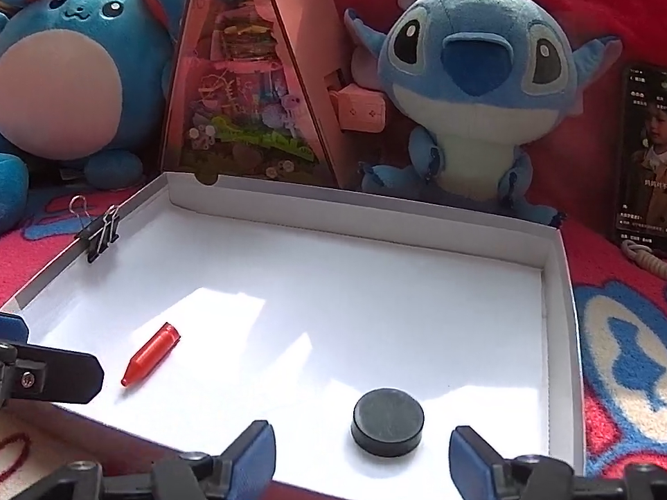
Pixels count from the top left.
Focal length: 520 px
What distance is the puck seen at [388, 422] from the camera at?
23.0 centimeters

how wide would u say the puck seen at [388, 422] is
3.2 centimeters

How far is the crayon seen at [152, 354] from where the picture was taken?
25.4 centimeters

